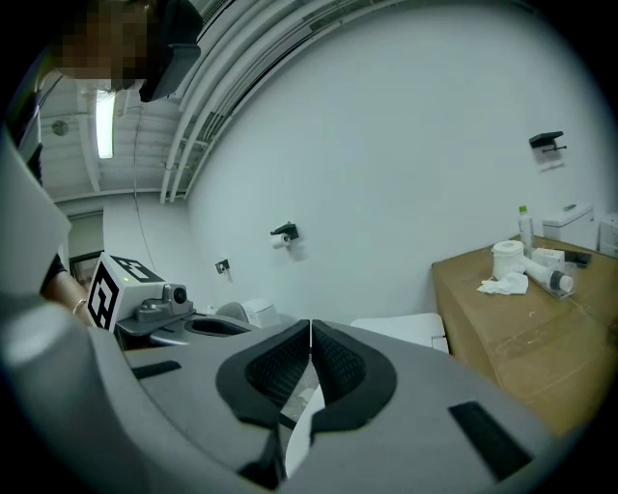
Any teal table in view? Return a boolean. false
